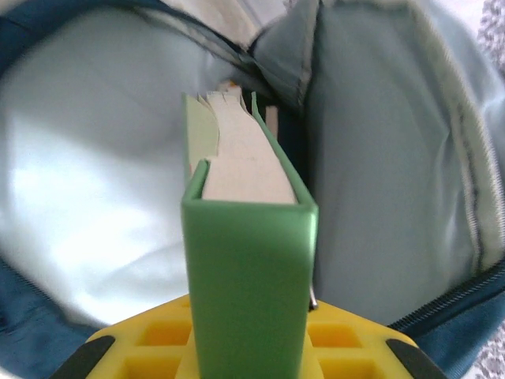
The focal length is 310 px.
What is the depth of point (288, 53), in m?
0.28
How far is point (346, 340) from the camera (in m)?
0.07
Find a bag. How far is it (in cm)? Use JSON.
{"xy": [388, 96], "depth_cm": 21.6}
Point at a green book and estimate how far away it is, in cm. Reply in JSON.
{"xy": [249, 209], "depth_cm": 4.9}
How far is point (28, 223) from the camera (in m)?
0.20
